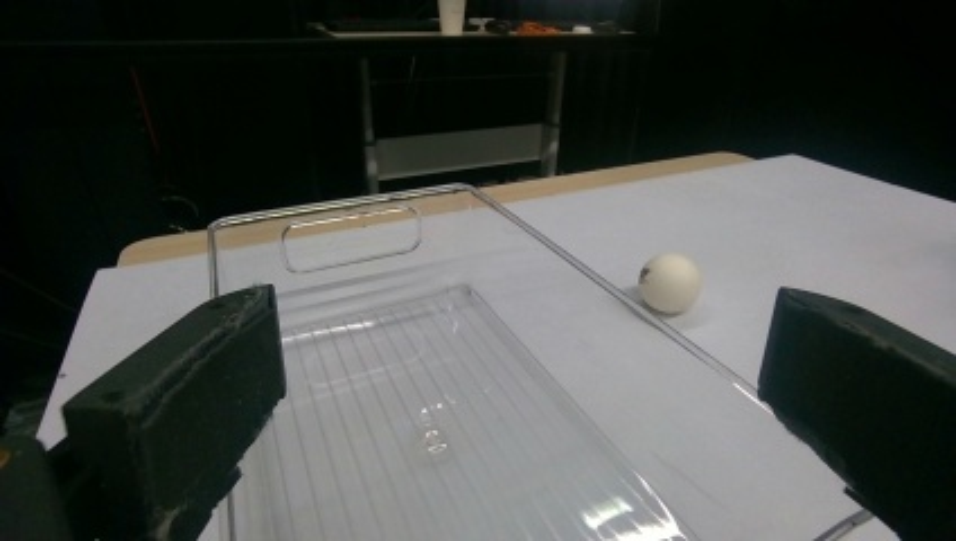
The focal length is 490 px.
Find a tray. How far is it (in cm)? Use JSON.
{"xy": [452, 373], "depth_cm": 28.7}
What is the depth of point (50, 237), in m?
1.032
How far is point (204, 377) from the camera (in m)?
0.065
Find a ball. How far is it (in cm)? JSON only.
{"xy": [670, 280], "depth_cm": 32.0}
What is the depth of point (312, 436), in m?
0.247
